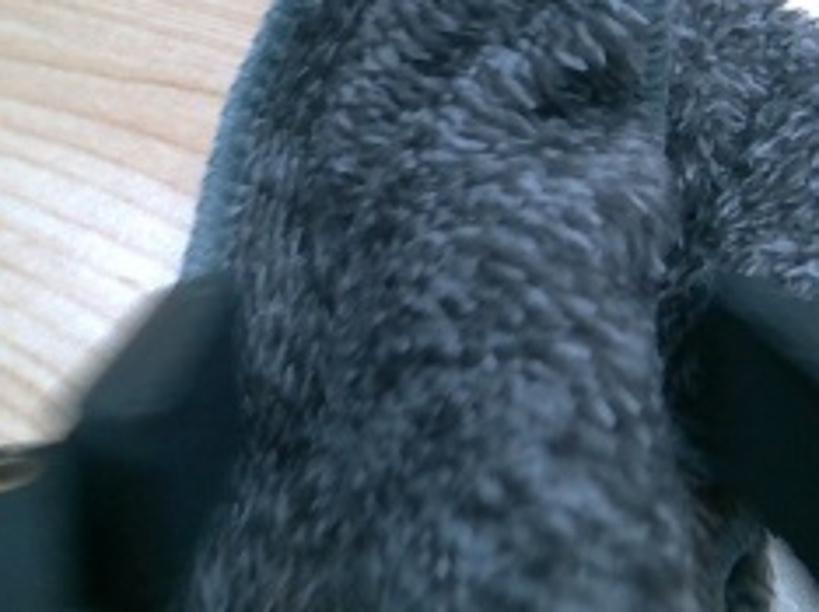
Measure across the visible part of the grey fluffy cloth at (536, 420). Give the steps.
Physical size: about 9.3 cm
Edges: (207, 176), (769, 593)
Size in the image = sqrt((769 - 207)^2 + (593 - 176)^2) = 700 px
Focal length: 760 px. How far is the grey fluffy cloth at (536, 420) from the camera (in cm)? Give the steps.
Depth = focal length * physical size / size in the image = 760 * 9.3 / 700 = 10.1 cm
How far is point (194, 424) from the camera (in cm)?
7.3
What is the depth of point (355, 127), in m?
0.101
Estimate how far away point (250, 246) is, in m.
0.105
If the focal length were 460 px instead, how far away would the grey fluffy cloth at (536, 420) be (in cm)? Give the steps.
Depth = focal length * physical size / size in the image = 460 * 9.3 / 700 = 6.1 cm
